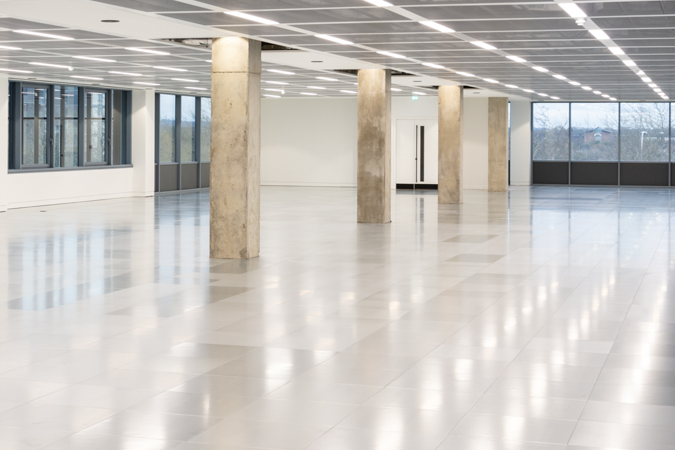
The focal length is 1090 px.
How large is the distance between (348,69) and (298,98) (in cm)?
2386

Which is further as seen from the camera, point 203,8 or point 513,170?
point 513,170

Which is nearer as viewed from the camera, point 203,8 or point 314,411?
point 314,411

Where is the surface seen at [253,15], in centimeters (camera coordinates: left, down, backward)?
(134, -334, -1720)

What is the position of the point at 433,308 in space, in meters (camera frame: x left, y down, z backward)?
(-1.32, 1.15, -15.44)

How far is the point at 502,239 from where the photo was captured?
26.6m

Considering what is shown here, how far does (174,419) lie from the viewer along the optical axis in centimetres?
908

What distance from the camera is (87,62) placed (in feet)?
95.4

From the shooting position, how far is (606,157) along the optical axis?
199 ft

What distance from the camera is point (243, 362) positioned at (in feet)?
37.5

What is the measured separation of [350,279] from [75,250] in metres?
7.05

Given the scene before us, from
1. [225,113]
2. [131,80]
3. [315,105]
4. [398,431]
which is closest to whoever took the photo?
[398,431]

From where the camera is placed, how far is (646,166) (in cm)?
5997

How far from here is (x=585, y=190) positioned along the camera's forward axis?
54.2m

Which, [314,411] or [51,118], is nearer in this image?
[314,411]

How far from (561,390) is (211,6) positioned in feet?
26.6

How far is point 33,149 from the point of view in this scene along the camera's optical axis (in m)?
39.0

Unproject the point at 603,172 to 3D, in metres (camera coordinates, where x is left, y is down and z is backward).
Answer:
(-14.30, -2.88, -60.45)

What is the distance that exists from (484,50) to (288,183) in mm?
32482

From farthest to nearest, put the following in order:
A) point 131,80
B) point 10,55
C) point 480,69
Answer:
1. point 131,80
2. point 480,69
3. point 10,55

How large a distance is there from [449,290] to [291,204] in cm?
2341

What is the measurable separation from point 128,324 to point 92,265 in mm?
6722

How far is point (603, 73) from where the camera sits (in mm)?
32686
